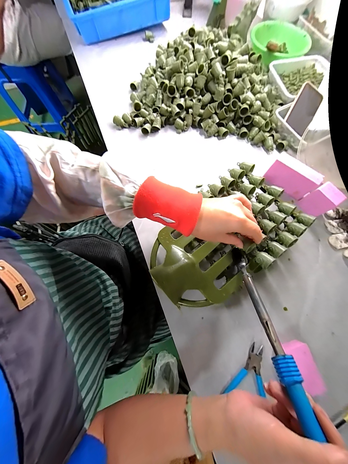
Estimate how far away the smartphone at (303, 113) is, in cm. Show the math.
Edges: (316, 88), (292, 129)
True span parallel to the image plane ≈ 13.8 cm
Span in the image = √((316 − 292)² + (129 − 88)²) = 48 px
Focal length ≈ 170 px
Depth = focal length × true span ÷ span in the image = 170 × 13.8 ÷ 48 = 48.9 cm
